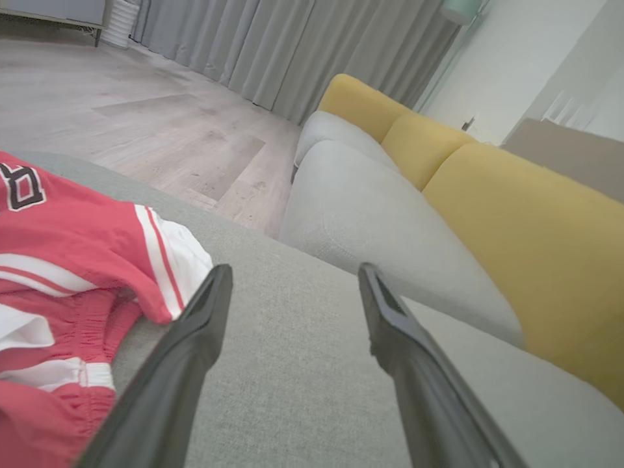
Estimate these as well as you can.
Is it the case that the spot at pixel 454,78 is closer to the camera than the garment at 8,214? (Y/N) N
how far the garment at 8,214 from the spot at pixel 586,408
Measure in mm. about 727 mm
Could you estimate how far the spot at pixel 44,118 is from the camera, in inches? about 44.0 in
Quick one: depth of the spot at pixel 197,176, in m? about 1.324 m
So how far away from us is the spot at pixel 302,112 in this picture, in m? about 3.463 m
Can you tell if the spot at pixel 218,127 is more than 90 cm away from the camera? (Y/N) Y
